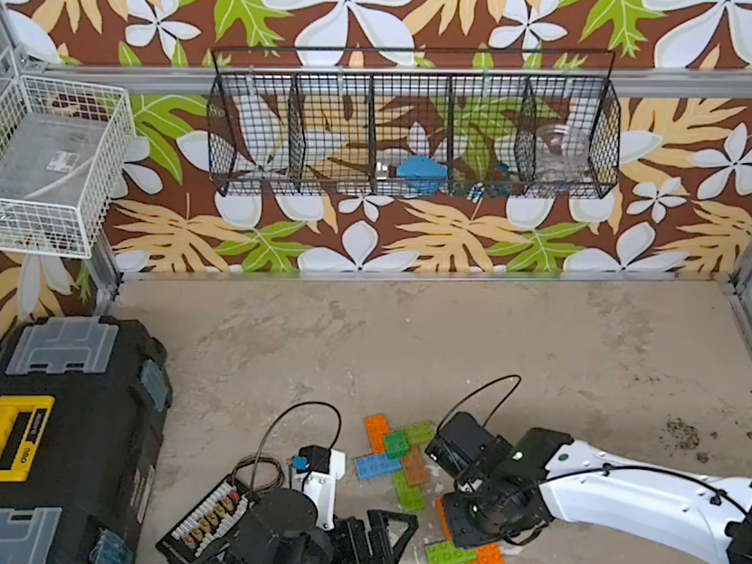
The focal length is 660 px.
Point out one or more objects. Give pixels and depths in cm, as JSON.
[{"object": "tan brick", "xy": [415, 476], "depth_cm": 95.5}, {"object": "orange brick", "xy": [377, 426], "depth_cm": 101.1}, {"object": "black yellow toolbox", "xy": [54, 470], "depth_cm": 79.3}, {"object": "white wire basket", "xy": [30, 166], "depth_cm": 86.7}, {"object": "black wire basket", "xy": [508, 123], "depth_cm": 99.3}]
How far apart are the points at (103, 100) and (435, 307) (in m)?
0.621
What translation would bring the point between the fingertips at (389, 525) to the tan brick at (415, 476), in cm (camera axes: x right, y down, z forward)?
3.7, -2.7, 15.7
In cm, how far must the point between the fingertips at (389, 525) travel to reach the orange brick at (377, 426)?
23.3
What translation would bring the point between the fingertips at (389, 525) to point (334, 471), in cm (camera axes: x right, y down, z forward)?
-6.1, -7.6, -5.7
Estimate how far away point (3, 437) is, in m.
0.818
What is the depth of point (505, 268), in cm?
126.9
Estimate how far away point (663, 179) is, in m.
1.112
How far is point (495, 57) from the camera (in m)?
0.950
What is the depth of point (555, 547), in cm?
91.7
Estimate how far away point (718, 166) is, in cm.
108.4
